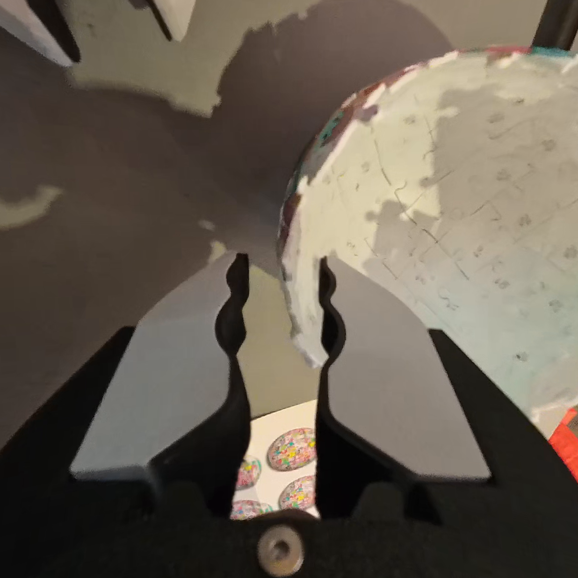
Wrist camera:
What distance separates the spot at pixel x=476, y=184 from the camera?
0.174m.
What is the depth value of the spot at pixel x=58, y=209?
0.161m.
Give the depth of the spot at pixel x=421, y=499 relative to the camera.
0.061m.
